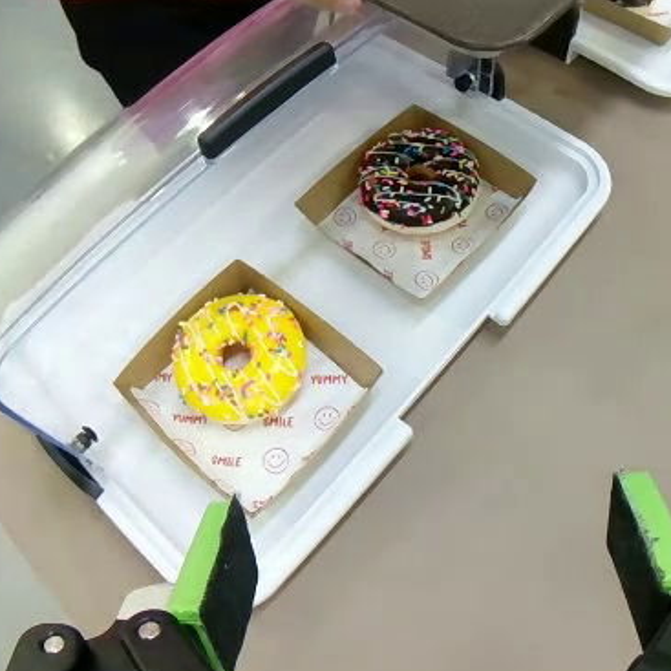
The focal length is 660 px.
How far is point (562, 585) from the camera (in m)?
0.397
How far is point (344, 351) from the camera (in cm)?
45.4
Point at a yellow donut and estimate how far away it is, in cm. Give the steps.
Location: (258, 324)
Opposite edges: (172, 359), (304, 359)
Span in pixels = 304 − 172 = 132 px
Real span ≈ 9.2 cm
Distance = focal length × real span ÷ span in pixels = 660 × 9.2 ÷ 132 = 46.0 cm
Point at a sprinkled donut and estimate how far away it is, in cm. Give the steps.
Location: (417, 178)
Opposite edges: (361, 181), (478, 181)
Span in pixels = 478 − 361 = 117 px
Real span ≈ 9.0 cm
Distance = focal length × real span ÷ span in pixels = 660 × 9.0 ÷ 117 = 50.8 cm
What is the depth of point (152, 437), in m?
0.435
